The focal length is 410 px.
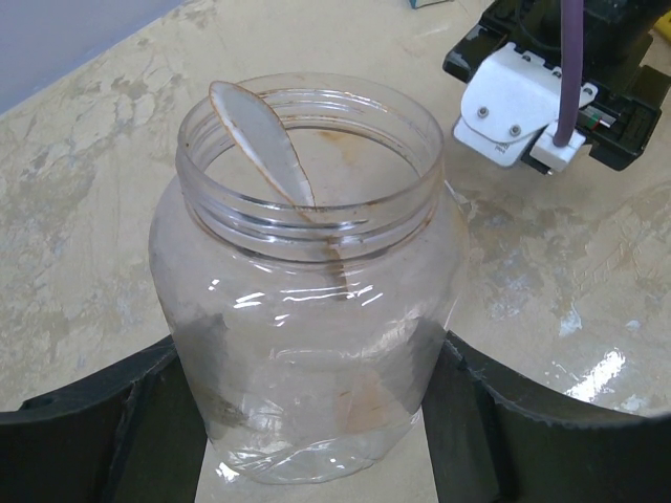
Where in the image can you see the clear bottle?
[316, 271]

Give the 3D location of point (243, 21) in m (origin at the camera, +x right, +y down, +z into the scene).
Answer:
(-0.117, -0.278, 0.481)

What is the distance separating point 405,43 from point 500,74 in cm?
27.4

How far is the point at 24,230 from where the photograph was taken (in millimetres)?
398

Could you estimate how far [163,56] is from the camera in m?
0.472

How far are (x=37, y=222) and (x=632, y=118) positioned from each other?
50.8 centimetres

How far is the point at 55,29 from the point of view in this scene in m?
0.445

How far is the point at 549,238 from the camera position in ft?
1.145

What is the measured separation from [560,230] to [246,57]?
375mm

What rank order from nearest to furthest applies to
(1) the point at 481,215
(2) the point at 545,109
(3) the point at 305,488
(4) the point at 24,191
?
1. (2) the point at 545,109
2. (3) the point at 305,488
3. (1) the point at 481,215
4. (4) the point at 24,191

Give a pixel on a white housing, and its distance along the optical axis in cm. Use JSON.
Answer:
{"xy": [510, 106], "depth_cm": 21.2}

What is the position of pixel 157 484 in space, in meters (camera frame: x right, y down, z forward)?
(-0.043, 0.053, 0.093)

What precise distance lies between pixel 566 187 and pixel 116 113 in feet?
1.530

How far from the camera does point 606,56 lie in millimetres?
238

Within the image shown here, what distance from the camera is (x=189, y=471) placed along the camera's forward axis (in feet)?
0.366

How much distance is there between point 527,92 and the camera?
8.15 inches

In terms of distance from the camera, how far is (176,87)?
0.451 meters

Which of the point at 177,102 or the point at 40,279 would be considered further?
the point at 177,102

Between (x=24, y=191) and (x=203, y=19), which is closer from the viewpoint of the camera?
(x=24, y=191)
